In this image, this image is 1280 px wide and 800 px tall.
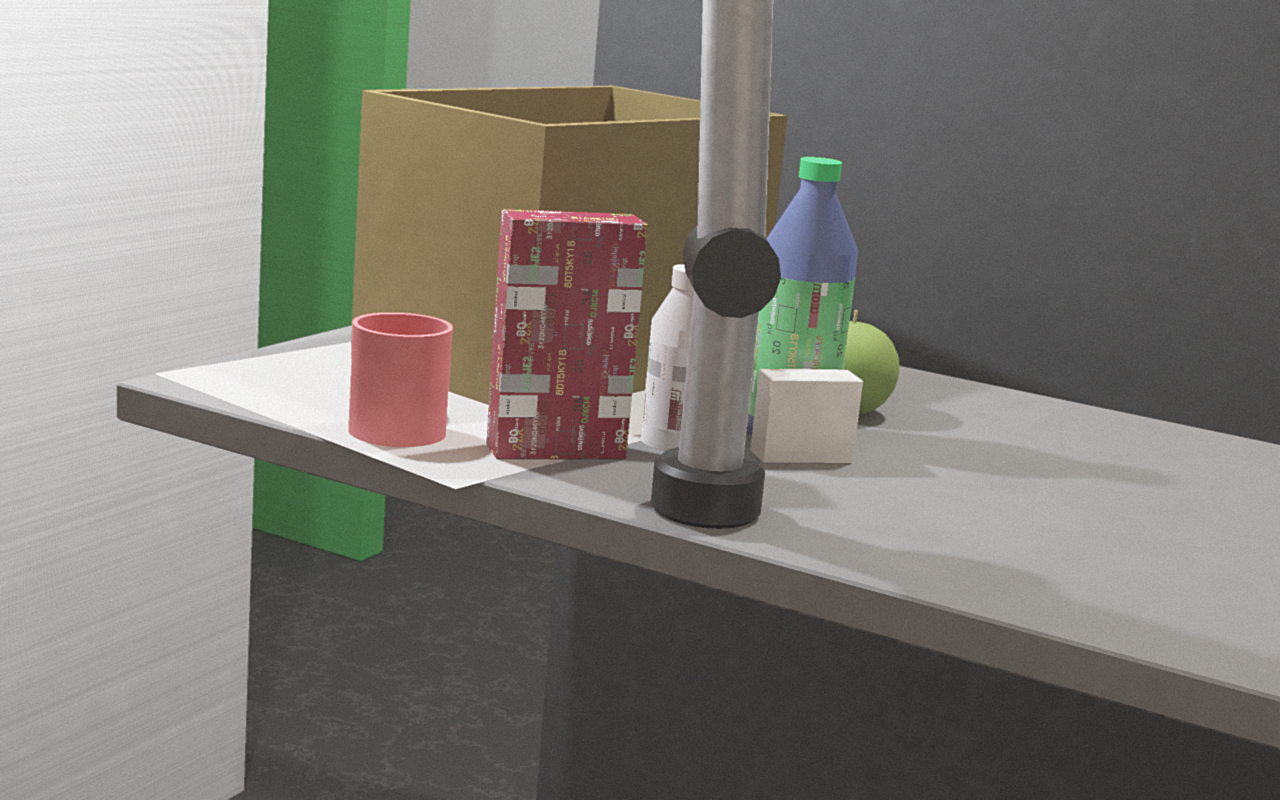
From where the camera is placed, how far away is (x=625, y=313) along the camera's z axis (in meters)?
1.21

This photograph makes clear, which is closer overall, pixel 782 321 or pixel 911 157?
pixel 782 321

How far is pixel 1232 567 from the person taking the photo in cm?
113.3

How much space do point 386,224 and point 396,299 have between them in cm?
6.0

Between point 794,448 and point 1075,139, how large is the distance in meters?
0.54

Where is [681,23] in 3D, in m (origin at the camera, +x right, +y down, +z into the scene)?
(0.043, -0.386, 1.793)

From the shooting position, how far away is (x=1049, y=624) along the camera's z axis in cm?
100.8

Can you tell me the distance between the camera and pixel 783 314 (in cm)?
129.2

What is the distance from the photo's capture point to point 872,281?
1745 millimetres

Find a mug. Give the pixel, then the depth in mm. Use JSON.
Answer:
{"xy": [399, 379], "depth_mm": 1210}

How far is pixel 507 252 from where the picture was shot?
1.18 meters

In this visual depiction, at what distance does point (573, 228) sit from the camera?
118.4 cm

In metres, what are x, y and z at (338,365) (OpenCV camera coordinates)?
(-0.245, -0.028, 1.420)

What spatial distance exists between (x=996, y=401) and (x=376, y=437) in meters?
0.56

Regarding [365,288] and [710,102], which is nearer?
[710,102]

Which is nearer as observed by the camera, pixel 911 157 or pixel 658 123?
pixel 658 123

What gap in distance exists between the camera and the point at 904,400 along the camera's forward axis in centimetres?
147.3

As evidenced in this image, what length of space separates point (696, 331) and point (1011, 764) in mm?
855
